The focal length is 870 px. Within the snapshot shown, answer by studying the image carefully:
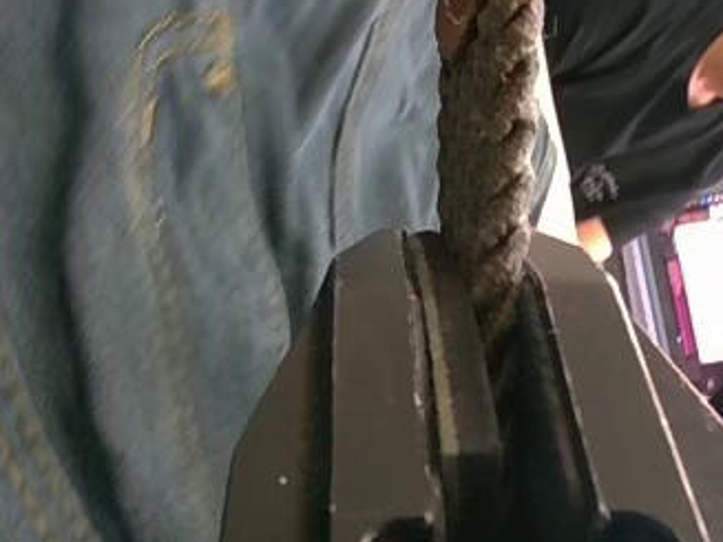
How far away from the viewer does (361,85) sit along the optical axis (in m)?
0.259

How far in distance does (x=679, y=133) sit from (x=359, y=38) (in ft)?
2.824

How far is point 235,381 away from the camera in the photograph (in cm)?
19.2

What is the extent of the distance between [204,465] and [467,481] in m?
0.124

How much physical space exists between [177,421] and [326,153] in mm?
99

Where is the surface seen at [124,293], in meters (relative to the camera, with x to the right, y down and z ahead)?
(-0.044, 0.004, 0.165)

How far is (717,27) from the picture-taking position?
956mm

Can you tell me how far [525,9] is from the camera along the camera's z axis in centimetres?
7.7

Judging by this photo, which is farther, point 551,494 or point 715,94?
point 715,94

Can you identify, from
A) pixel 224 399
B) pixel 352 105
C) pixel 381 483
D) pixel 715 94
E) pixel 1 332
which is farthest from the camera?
pixel 715 94

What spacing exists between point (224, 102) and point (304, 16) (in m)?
0.041

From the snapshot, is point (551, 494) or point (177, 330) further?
point (177, 330)

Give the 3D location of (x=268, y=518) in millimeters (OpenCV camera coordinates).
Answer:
(-6, 17, 60)

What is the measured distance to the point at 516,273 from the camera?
0.075 m

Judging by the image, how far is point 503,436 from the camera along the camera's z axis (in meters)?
0.068

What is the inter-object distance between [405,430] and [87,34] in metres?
0.132

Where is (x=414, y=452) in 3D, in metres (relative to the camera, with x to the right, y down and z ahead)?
(0.004, 0.013, 0.060)

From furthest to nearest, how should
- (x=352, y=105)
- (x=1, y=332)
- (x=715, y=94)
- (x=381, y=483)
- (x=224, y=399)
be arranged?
(x=715, y=94)
(x=352, y=105)
(x=224, y=399)
(x=1, y=332)
(x=381, y=483)

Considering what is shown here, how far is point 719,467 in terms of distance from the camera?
6.2 centimetres

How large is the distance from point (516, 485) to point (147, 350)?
0.115 m

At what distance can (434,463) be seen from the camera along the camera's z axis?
61 mm

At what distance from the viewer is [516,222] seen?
2.93 inches

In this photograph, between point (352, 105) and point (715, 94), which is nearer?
point (352, 105)
